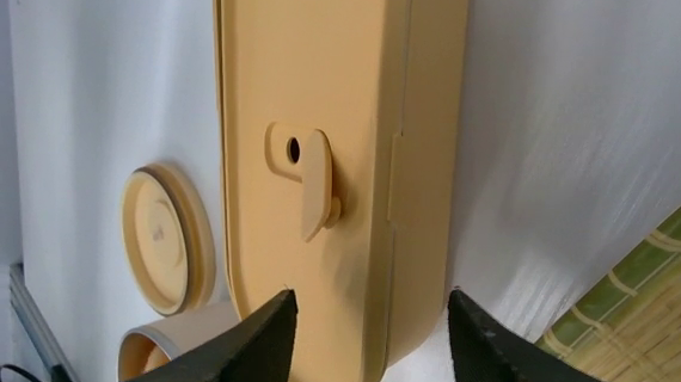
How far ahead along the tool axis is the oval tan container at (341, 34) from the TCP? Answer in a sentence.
In the pointing direction, the distance still to close between the jaws and the oval tan container at (341, 34) is 2.2 in.

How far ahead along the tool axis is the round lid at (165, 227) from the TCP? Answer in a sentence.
In the pointing direction, the distance still to close between the jaws and the round lid at (165, 227) is 5.2 in.

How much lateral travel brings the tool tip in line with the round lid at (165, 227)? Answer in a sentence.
The side offset from the fingertips to the round lid at (165, 227) works out to 5.8 in to the left.

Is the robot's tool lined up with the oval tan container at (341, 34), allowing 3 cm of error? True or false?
false

